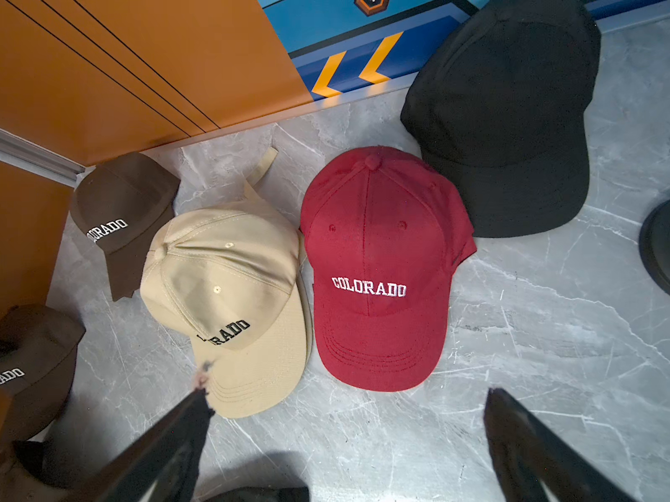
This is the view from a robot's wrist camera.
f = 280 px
Which way does the beige cap at pixel (220, 285) slide in the picture if it's pulled toward the red cap at pixel (387, 229), left or right?
right
To move the beige cap at pixel (220, 285) closer to the middle of the picture, which way would it have to go, left or right?
right
